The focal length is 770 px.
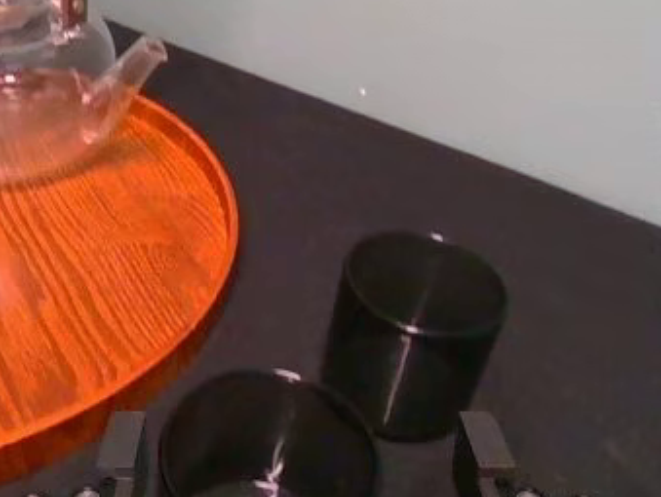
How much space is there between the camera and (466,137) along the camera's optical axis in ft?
1.765

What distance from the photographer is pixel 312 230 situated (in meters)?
0.424

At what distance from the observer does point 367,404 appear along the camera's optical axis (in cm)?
31.1

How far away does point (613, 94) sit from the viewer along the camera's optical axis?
480 millimetres

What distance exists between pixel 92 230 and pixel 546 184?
29.0 cm

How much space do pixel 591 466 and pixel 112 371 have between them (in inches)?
7.80

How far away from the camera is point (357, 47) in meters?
0.542

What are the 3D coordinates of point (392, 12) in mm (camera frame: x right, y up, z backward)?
(42, 161, -519)

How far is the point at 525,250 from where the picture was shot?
442mm

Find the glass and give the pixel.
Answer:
[270, 492]

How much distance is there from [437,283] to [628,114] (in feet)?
0.713

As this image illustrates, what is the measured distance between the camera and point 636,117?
48.1 cm

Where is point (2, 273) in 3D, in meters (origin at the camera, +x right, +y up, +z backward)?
(-0.153, -0.012, -0.350)

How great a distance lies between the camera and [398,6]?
0.514 m

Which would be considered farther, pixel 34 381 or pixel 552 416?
pixel 552 416

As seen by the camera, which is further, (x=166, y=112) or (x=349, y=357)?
(x=166, y=112)

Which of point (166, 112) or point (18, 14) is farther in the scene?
point (166, 112)

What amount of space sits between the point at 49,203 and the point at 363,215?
0.572ft
